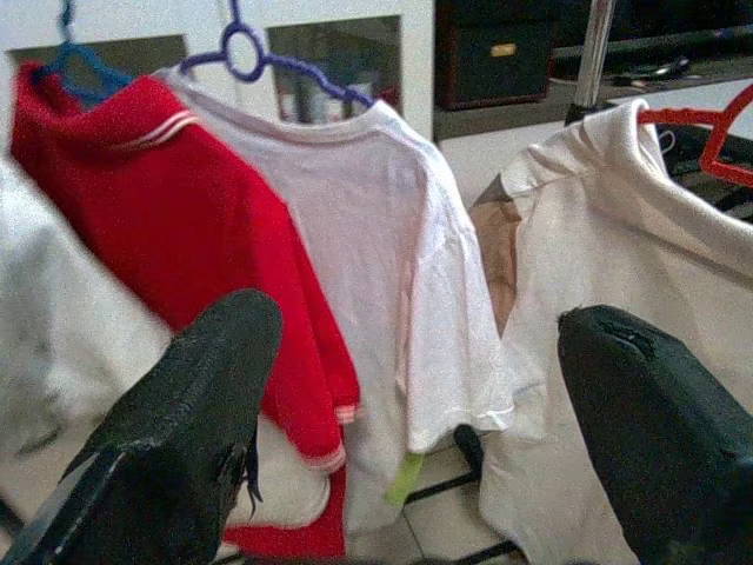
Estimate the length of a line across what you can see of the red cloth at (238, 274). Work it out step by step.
Actual span ≈ 34.1 cm
Opposite edges: (23, 65), (358, 391)
Span in the image = √((358 − 23)² + (391 − 65)²) = 467 px
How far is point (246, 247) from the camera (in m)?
0.30
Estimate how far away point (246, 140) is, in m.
0.38
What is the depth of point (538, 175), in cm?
37.5
